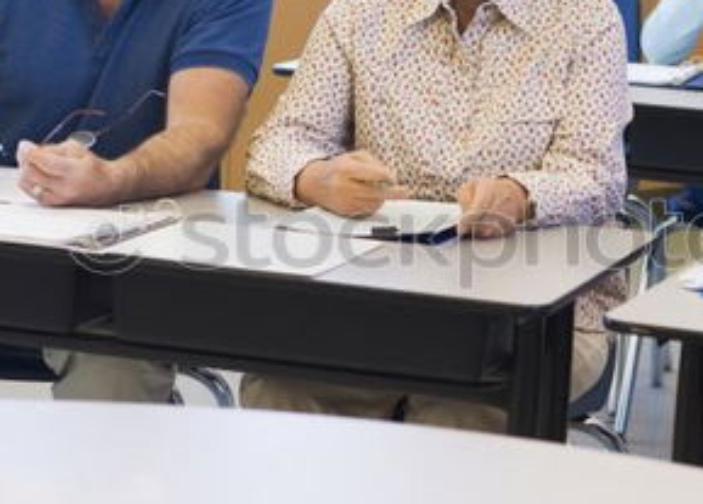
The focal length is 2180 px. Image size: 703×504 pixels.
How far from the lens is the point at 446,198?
319cm

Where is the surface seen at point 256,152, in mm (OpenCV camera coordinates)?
(-138, -145, 3185)

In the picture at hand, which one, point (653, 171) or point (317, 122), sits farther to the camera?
point (653, 171)

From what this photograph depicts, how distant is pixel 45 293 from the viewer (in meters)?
2.86

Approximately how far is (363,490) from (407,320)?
91cm

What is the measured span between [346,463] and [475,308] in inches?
29.4

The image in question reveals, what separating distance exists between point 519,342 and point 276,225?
1.53ft

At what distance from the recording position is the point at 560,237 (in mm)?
2981

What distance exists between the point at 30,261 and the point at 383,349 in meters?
0.49

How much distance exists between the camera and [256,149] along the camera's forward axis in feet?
10.5

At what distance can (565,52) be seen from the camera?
10.4 ft

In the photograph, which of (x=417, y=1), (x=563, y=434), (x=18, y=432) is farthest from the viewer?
(x=417, y=1)

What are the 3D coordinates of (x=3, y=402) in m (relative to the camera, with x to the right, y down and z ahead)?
(-0.32, 0.14, 2.02)

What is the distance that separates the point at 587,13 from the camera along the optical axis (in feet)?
10.5

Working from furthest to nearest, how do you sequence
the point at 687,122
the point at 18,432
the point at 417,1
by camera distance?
1. the point at 687,122
2. the point at 417,1
3. the point at 18,432

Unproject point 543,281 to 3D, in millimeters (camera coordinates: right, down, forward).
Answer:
(238, 36, 2690)

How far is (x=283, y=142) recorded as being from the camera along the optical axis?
319 cm

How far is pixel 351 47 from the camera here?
3232 mm

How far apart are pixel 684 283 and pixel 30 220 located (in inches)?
34.4

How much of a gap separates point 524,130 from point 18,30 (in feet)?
2.62

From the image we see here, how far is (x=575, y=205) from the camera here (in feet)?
10.0

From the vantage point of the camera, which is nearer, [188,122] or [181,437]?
[181,437]

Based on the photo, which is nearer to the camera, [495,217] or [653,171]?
[495,217]
